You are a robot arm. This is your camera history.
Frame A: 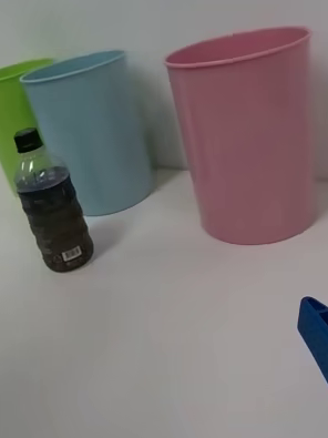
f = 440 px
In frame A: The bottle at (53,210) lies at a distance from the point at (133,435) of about 26.7 cm.
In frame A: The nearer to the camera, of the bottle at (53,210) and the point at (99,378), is the point at (99,378).
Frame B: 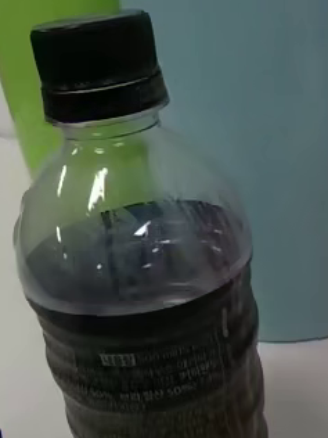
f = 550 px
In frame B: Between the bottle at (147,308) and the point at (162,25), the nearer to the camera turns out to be the bottle at (147,308).
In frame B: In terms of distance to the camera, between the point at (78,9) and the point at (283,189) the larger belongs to the point at (78,9).
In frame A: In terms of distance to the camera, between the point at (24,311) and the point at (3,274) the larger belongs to the point at (3,274).
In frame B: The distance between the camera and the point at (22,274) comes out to 15.0 cm.
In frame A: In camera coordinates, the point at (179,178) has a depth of 73.7 cm.
